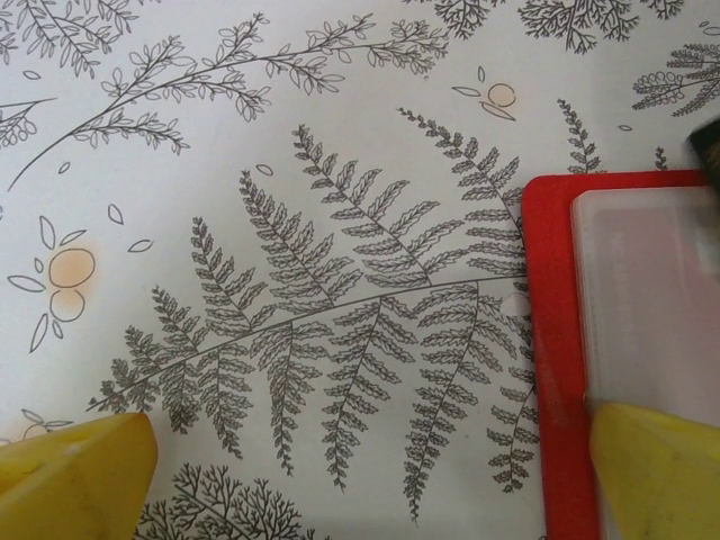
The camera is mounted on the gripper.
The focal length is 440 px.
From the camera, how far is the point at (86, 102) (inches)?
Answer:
Roughly 5.0 in.
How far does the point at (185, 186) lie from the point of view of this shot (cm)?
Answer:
12.0 cm, roughly.
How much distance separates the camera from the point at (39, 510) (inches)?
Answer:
I'd say 2.5 in.
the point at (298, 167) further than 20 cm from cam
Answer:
no
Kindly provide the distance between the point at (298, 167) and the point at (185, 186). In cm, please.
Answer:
I'd say 3.2 cm.
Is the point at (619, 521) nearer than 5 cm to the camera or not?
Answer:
no
